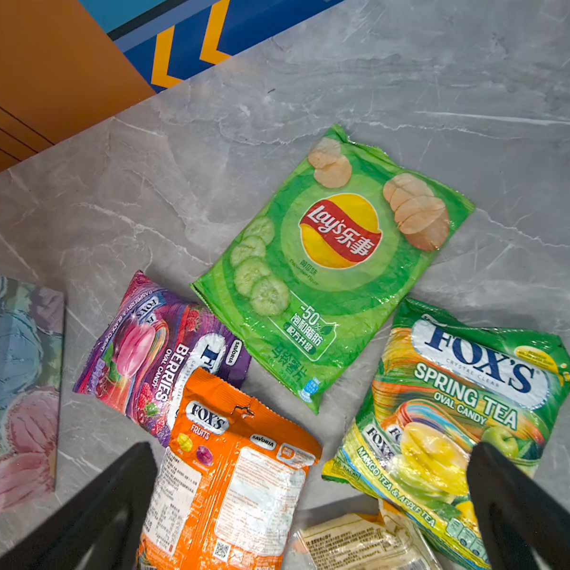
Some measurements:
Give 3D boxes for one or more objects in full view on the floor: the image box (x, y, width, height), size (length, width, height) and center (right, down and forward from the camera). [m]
green chip bag: [192, 125, 283, 288], [0.224, 0.162, 0.030], [0.041, -0.032, 0.307] m

